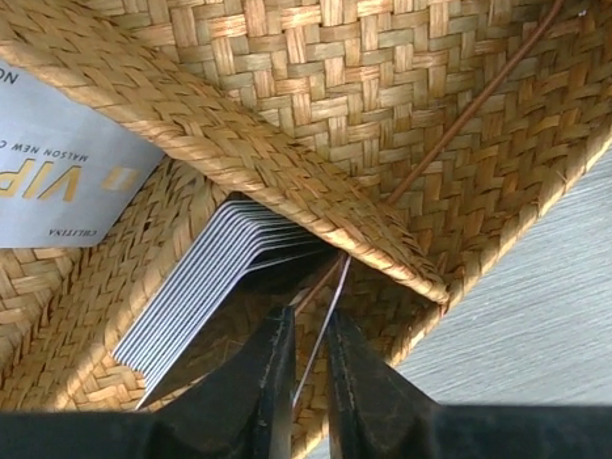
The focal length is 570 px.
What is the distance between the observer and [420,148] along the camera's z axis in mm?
206

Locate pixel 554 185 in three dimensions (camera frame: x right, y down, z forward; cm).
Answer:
(6.8, -1.2, 15.4)

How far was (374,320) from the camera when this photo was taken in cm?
18.7

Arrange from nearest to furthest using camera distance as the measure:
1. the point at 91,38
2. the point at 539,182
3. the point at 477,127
the point at 91,38 → the point at 539,182 → the point at 477,127

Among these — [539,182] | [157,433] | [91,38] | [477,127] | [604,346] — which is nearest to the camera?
[157,433]

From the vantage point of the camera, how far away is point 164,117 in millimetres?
122

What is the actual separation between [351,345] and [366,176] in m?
0.105

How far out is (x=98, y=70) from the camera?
0.118 m

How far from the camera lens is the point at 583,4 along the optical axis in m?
0.170

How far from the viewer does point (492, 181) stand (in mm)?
174

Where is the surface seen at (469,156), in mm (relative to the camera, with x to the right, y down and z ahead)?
(54, -24, 185)

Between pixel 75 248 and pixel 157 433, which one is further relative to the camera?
pixel 75 248

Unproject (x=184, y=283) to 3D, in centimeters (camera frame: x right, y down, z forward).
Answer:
(-3.3, 1.5, 15.2)

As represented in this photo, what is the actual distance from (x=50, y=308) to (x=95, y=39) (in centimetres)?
10.7

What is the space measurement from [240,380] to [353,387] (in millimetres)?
19

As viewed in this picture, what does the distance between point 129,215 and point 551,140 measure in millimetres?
128

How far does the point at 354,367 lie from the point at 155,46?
11.3 centimetres

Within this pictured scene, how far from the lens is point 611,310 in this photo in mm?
294

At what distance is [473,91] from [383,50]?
39mm

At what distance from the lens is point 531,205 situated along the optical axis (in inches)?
6.19

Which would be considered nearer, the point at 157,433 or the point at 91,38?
the point at 157,433

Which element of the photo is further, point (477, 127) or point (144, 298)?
point (477, 127)

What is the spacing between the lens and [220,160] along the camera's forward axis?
125 mm
